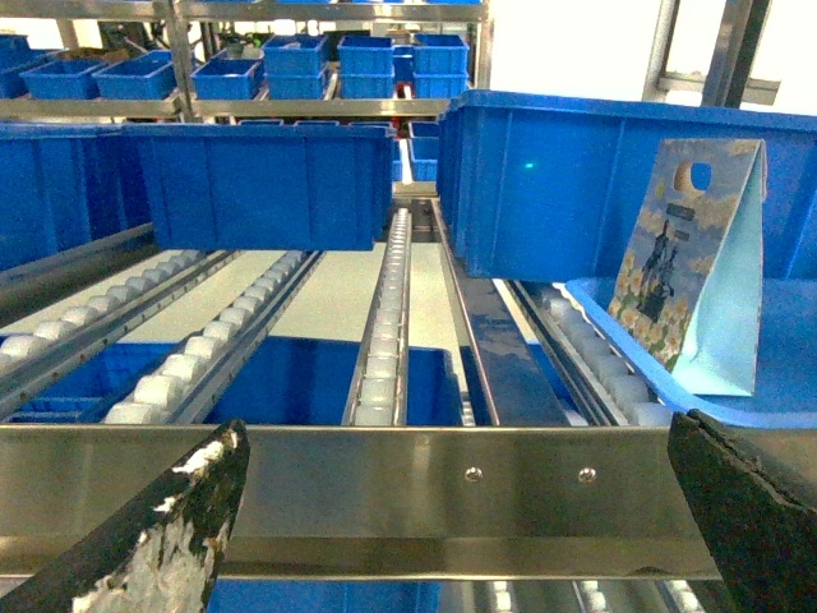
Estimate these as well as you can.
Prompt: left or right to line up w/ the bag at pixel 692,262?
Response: right

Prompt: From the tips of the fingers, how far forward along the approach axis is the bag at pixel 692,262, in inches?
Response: about 9 in

